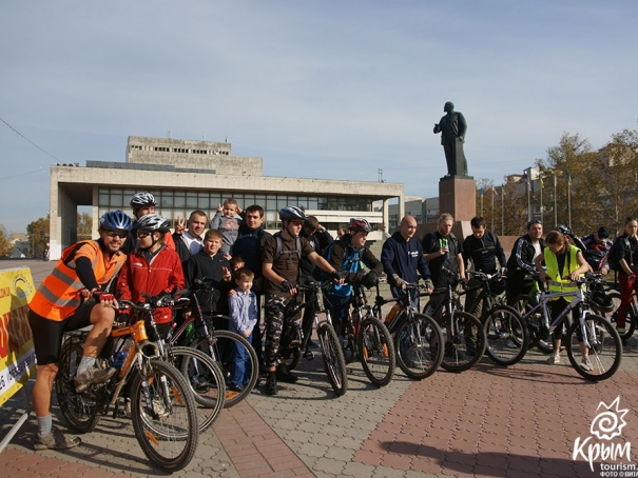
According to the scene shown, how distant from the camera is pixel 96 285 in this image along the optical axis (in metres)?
3.90

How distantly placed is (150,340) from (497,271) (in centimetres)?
516

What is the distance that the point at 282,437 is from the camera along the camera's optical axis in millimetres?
4250

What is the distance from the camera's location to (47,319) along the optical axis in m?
4.07

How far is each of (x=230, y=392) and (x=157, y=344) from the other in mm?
1451

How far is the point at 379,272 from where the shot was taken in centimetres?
580

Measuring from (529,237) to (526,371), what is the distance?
211 centimetres

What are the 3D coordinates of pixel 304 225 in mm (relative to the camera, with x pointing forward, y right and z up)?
(7929, -224, 202)

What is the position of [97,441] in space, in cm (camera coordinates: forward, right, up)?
(425, -180, -166)

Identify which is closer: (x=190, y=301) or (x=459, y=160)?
(x=190, y=301)

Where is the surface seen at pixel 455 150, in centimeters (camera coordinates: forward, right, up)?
(1893, 501, 328)

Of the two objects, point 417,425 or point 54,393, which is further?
point 54,393

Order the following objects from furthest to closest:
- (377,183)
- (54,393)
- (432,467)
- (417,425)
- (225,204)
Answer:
(377,183)
(225,204)
(54,393)
(417,425)
(432,467)

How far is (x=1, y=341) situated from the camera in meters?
3.99

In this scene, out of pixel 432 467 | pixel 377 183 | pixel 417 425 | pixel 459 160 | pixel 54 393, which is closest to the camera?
pixel 432 467

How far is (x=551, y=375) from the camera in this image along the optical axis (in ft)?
19.7

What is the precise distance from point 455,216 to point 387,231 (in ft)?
158

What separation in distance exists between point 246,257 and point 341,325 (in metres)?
1.38

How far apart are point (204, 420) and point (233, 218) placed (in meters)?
3.40

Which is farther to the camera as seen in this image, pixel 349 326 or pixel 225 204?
pixel 225 204

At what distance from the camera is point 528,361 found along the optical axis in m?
6.66

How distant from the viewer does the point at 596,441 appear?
4074 mm

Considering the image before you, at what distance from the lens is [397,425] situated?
4459 mm
